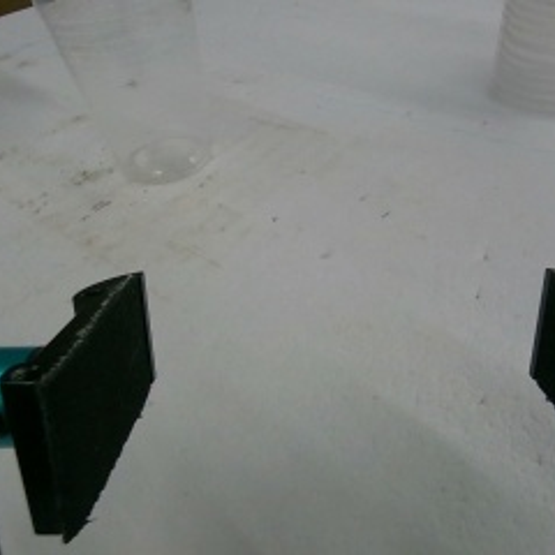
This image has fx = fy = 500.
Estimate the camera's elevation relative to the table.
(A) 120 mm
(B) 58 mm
A
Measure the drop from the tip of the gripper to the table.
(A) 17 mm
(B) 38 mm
B
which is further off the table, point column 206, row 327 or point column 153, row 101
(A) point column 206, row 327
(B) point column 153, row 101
B
